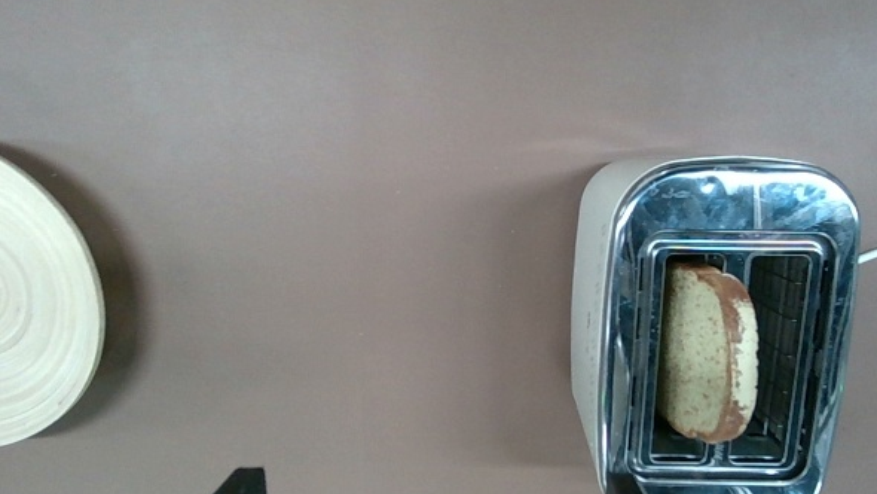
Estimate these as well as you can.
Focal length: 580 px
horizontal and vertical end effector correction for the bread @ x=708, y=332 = Right: 0.146 meters; up: 0.006 meters.
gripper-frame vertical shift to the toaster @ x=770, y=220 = Up: 0.071 meters.
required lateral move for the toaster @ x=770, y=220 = Right.
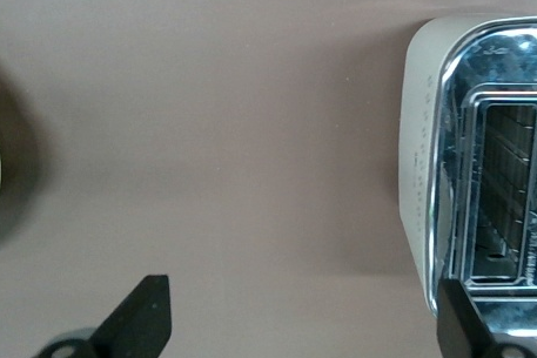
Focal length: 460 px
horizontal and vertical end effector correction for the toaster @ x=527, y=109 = Right: 0.148 meters; up: 0.050 meters.
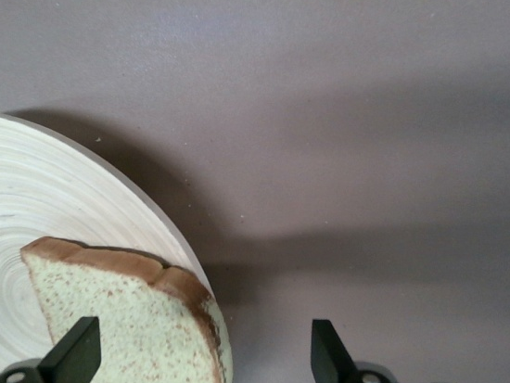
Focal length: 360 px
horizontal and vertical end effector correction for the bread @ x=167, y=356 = Left: 0.028 meters; down: 0.043 meters.
